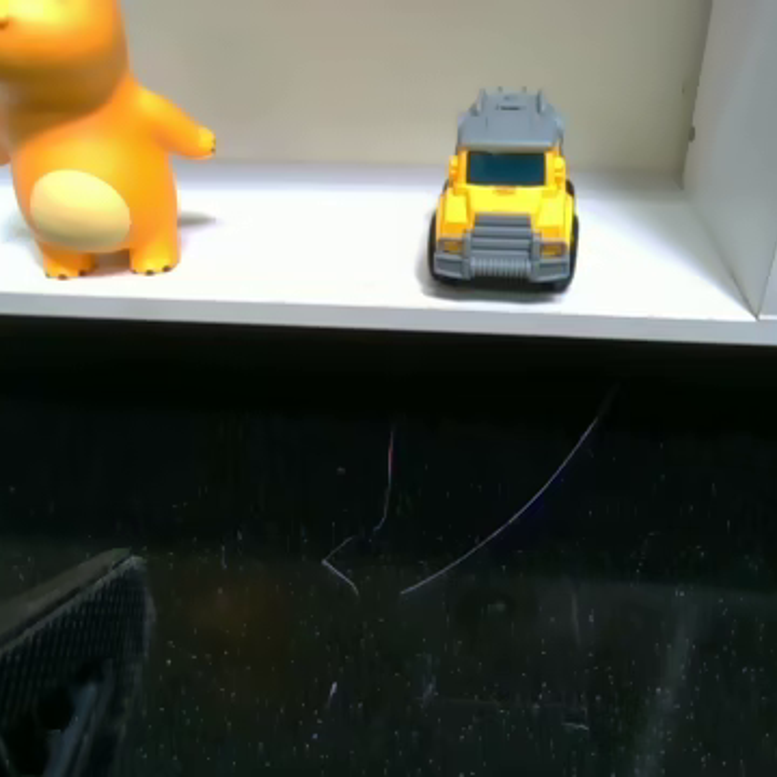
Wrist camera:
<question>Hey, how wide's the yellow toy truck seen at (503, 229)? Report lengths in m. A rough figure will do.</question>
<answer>0.05</answer>
